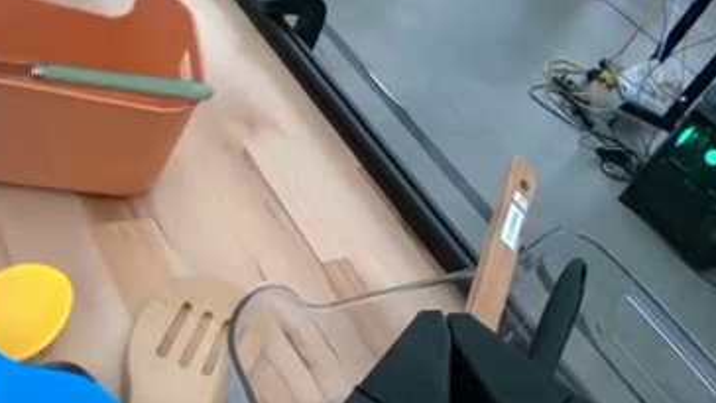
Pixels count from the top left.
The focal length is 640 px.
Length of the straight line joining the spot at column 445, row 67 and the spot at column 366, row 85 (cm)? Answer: Approx. 58.9 cm
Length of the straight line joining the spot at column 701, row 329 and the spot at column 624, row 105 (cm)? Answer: Approx. 141.0 cm
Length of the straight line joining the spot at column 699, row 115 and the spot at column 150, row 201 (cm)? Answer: Approx. 262.4 cm
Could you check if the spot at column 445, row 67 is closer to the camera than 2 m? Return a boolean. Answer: False
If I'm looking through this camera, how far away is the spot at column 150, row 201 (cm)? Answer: Approx. 40.5 cm
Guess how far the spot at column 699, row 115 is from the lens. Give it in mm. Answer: Approx. 2529 mm
